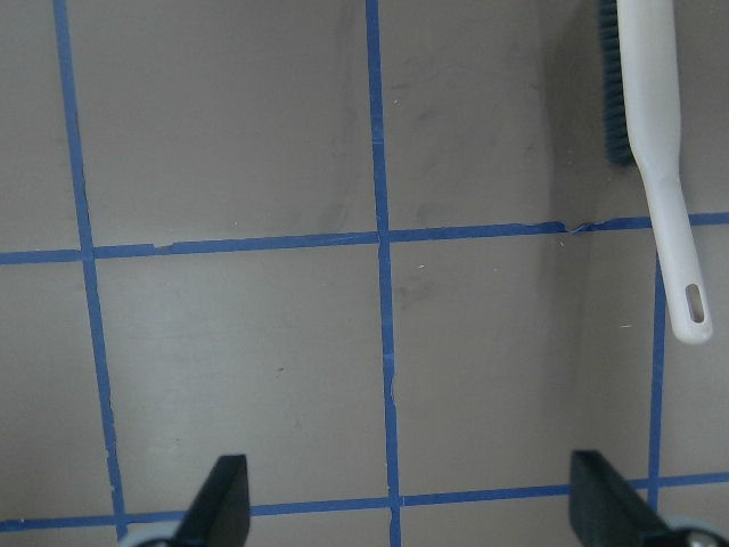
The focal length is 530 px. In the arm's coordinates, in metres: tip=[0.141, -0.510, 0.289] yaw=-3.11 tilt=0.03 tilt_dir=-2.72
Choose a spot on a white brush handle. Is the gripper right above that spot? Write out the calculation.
White brush handle: at (646, 23)
Spot straight below the gripper: (373, 313)
Gap right in the image ≈ 0.196 m
Gap up in the image ≈ 0.214 m
Image right, in the arm's axes = (cos(yaw), sin(yaw)) = (cos(-3.11), sin(-3.11)) = (-1.000, -0.032)
Image up, in the arm's axes = (-sin(yaw), cos(yaw)) = (0.032, -1.000)
Move = gap right × image right + gap up × image up = 0.196 × (-1.000, -0.032) + 0.214 × (0.032, -1.000) = (-0.189, -0.220) m
Goal = tip + move = (0.141, -0.510) + (-0.189, -0.220) = (-0.048, -0.730) m
Distance to move = √((-0.189)² + (-0.220)²) = 0.290 m
Lined up (within 0.02 m)? 0.290 ≥ 0.02, so no
